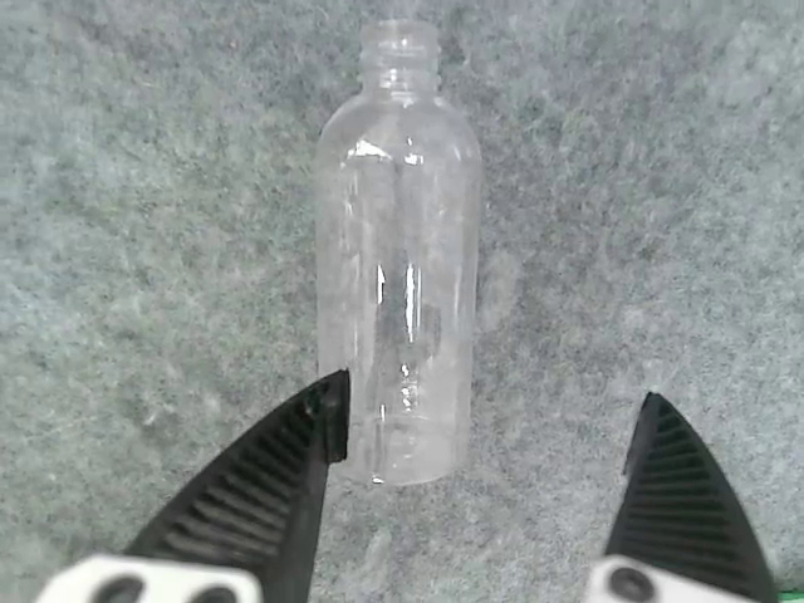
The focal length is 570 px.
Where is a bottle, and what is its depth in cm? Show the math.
Position in the image: (397, 156)
Endpoints: (317, 252), (476, 252)
Size in the image = 476 - 317 = 159 px
Physical size ≈ 4.8 cm
Depth = focal length * physical size / size in the image = 570 * 4.8 / 159 = 17.2 cm
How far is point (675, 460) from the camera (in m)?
0.101
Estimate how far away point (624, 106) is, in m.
0.172
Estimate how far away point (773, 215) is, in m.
0.189
